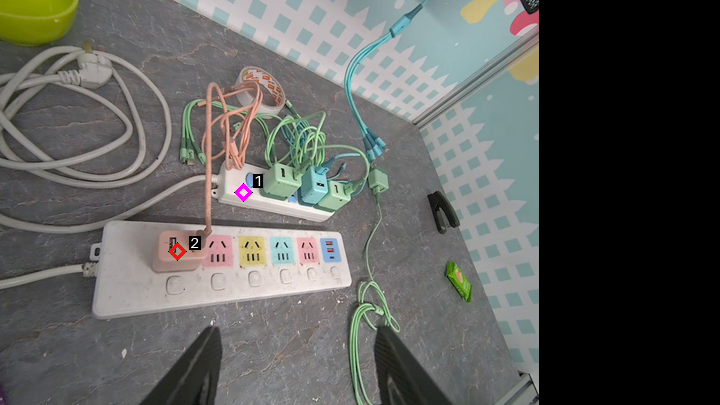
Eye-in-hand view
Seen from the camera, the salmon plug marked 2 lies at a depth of 20.8 centimetres.
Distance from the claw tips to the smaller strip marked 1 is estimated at 24.5 centimetres.
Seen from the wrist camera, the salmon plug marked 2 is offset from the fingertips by 9.7 centimetres to the left.
